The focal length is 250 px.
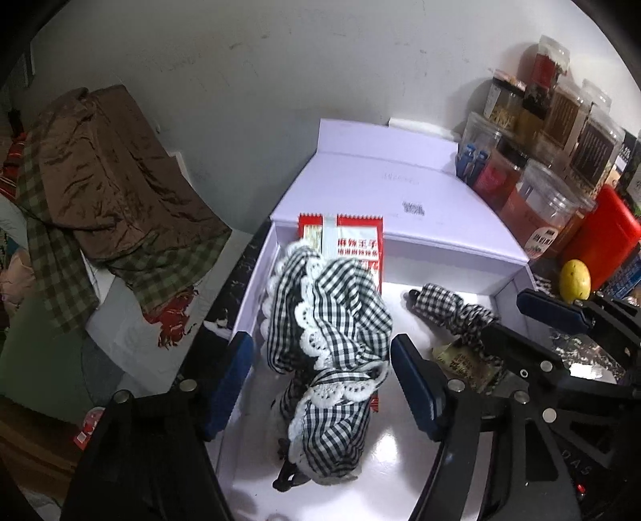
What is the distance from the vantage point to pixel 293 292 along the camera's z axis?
0.368 ft

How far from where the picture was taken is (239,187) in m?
0.61

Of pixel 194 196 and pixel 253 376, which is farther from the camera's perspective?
pixel 194 196

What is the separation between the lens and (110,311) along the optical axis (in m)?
0.41

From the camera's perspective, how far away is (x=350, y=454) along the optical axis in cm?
8.8

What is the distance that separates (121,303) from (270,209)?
0.46m

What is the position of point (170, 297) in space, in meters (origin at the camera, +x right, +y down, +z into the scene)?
(-0.346, 0.060, 0.493)

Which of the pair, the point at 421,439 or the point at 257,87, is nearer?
the point at 421,439

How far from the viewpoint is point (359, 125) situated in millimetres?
319

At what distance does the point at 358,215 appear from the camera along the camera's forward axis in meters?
0.18

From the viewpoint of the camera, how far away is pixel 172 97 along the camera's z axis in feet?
1.34

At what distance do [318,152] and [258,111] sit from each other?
21.1cm

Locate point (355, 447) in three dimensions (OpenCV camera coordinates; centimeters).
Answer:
(1.7, 8.1, 9.1)

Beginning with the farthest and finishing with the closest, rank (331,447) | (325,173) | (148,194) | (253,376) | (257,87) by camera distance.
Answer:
1. (148,194)
2. (257,87)
3. (325,173)
4. (253,376)
5. (331,447)

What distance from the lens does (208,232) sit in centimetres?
61.1

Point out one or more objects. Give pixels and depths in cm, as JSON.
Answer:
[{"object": "open white cardboard box", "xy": [256, 280], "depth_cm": 15.1}, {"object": "red-and-white snack packet", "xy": [356, 240], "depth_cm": 16.5}]

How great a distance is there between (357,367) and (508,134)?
1.313 ft

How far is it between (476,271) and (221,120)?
56.6 cm
